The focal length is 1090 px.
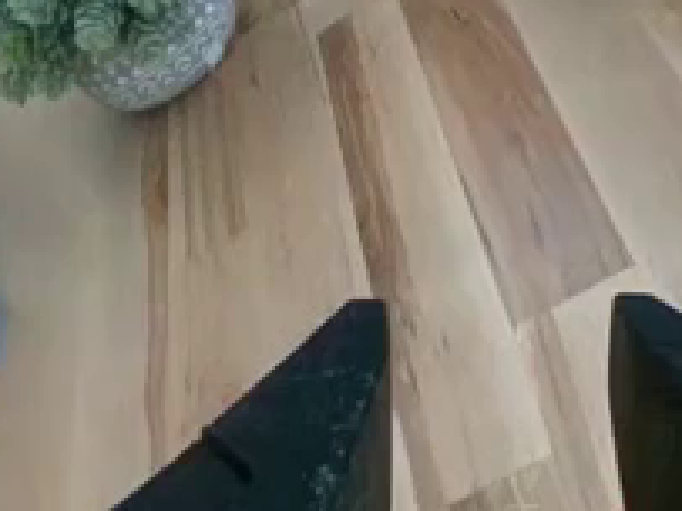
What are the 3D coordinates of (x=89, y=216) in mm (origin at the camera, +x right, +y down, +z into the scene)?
(-121, -20, 537)

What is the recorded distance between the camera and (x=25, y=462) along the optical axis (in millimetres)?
443

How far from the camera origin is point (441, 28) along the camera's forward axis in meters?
0.478

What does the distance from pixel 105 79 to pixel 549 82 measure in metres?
0.219

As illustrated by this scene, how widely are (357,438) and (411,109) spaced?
0.386 meters

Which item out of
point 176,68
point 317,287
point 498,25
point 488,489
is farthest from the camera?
point 176,68

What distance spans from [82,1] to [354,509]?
432 millimetres

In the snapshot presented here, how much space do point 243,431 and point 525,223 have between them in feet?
1.012

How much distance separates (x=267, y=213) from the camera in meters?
0.462

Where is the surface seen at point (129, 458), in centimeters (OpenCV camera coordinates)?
(-7.6, 7.3, 41.2)

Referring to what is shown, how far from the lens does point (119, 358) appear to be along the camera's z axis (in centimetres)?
45.4

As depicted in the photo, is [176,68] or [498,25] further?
[176,68]

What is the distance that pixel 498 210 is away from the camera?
15.29 inches

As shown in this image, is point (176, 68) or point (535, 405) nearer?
point (535, 405)

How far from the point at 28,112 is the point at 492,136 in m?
0.339

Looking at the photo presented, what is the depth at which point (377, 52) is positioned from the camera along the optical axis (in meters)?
0.493

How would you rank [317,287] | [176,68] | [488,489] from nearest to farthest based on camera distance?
[488,489], [317,287], [176,68]

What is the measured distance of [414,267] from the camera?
0.393m

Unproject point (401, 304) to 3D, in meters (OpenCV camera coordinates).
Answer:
(0.022, 0.016, 0.386)

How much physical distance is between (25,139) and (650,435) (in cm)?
58.2

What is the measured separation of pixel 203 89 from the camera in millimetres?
557

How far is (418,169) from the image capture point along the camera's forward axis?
16.78 inches

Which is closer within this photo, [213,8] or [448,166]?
[448,166]
